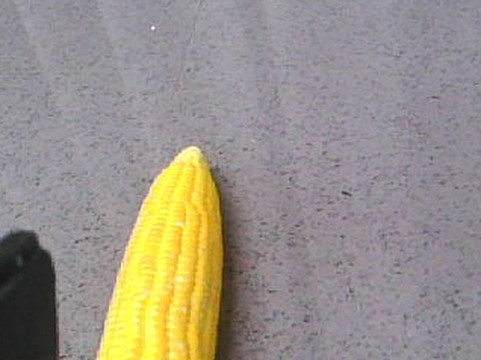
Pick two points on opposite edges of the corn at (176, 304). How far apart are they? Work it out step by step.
True size: about 4.8 cm
Edges: (113, 295), (219, 311)
Size in the image = sqrt((219 - 113)^2 + (311 - 295)^2) = 107 px
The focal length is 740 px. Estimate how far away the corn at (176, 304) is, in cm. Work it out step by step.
Depth = focal length * true size / size in the image = 740 * 4.8 / 107 = 33.2 cm
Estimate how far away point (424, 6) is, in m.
0.596
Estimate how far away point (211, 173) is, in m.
0.420
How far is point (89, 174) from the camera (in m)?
0.478
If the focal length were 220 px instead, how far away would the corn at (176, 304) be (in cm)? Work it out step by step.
Depth = focal length * true size / size in the image = 220 * 4.8 / 107 = 9.9 cm
